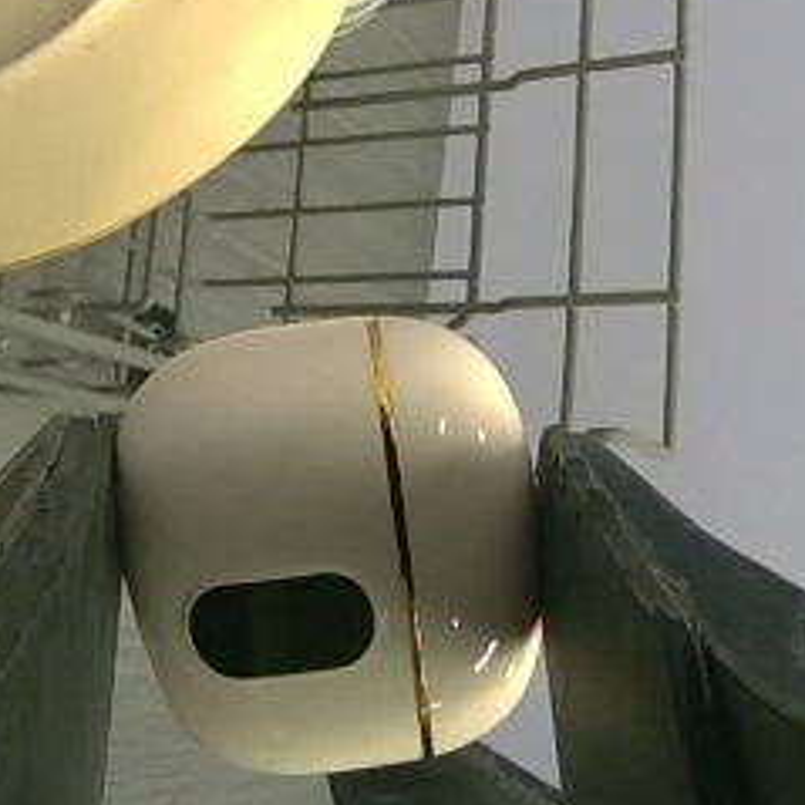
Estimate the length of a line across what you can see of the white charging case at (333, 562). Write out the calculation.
True size: about 4.8 cm
Edges: (307, 324), (356, 766)
Size in the image = sqrt((356 - 307)^2 + (766 - 324)^2) = 445 px
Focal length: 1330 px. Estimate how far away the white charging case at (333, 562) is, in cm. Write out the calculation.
Distance = focal length * true size / size in the image = 1330 * 4.8 / 445 = 14.3 cm
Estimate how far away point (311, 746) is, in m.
0.14
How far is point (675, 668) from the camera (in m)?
0.08
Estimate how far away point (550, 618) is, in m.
0.13
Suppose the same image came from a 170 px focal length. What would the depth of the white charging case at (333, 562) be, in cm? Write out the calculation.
Distance = focal length * true size / size in the image = 170 * 4.8 / 445 = 1.8 cm
